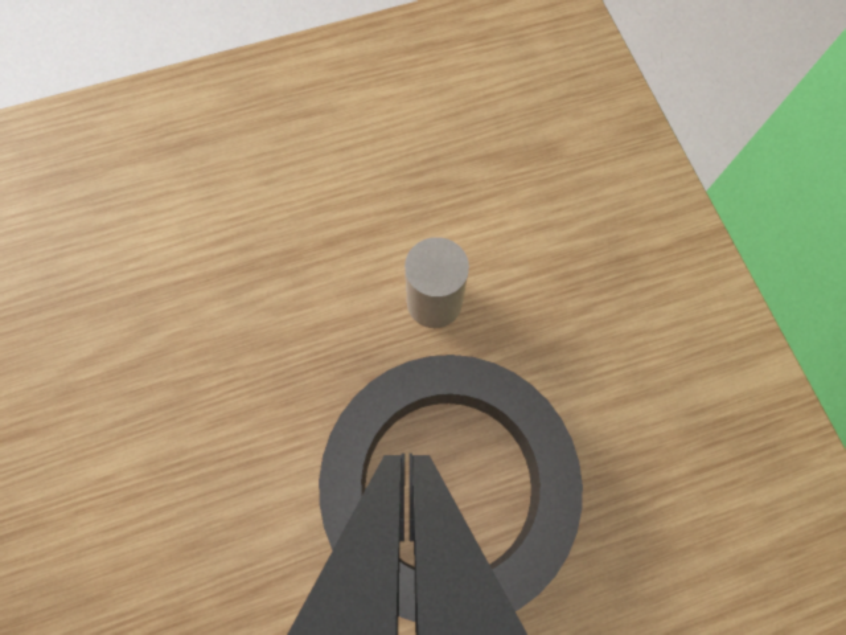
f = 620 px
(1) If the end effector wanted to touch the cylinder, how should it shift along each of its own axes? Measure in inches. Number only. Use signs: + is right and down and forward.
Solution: [0.5, -1.3, 4.4]
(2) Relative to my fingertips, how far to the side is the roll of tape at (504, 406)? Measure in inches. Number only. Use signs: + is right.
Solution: 1.7
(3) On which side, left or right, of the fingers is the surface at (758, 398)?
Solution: right
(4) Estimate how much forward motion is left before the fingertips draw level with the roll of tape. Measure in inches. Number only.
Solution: 4.0
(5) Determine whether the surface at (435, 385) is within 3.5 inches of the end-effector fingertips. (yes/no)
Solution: No
